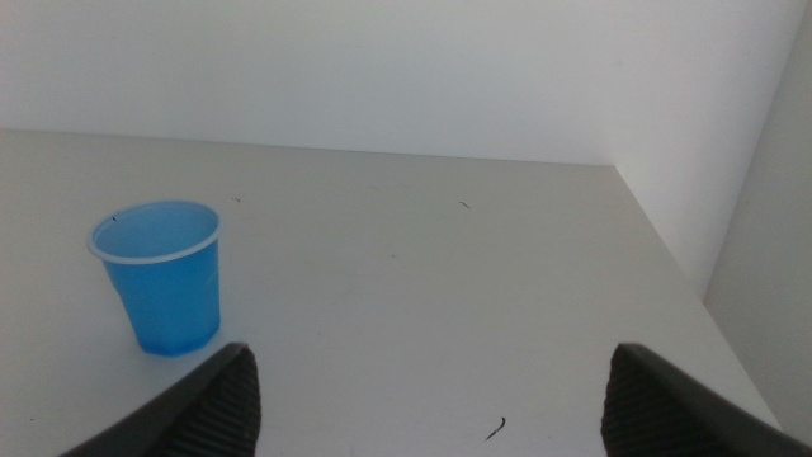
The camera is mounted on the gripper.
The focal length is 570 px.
(1) Q: lateral offset of the cup from the end effector's fingertips.
a: left: 16.4 centimeters
b: right: 16.4 centimeters
Solution: a
(2) What's the forward offset of the cup from the fingertips along the tool axis?
a: 152.5 centimeters
b: 43.5 centimeters
c: 81.4 centimeters
d: 23.2 centimeters
Solution: d
